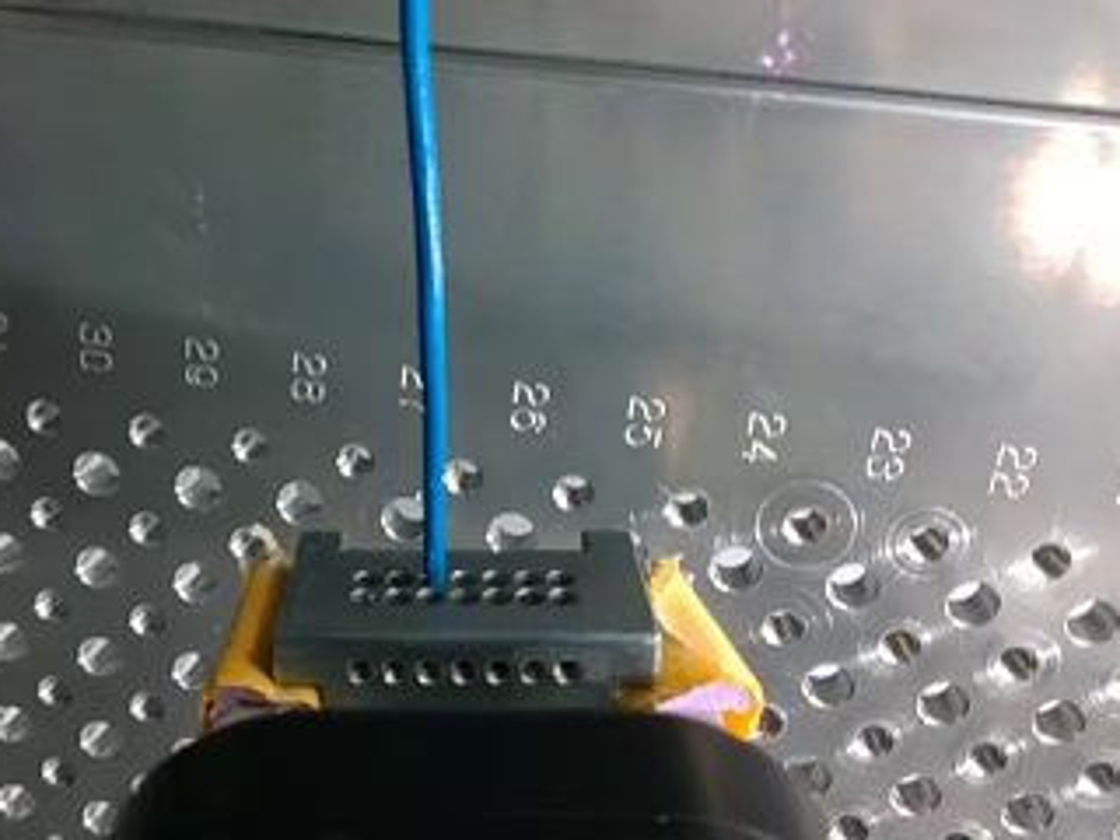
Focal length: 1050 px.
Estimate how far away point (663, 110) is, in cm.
16.4
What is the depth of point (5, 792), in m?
0.230
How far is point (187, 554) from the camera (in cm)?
20.3
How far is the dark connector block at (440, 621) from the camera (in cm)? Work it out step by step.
True size ~ 3.9 cm
Edge pixels: (281, 621), (652, 621)
Size in the image = 652 - 281 = 371 px
Depth = focal length * true size / size in the image = 1050 * 3.9 / 371 = 11.0 cm
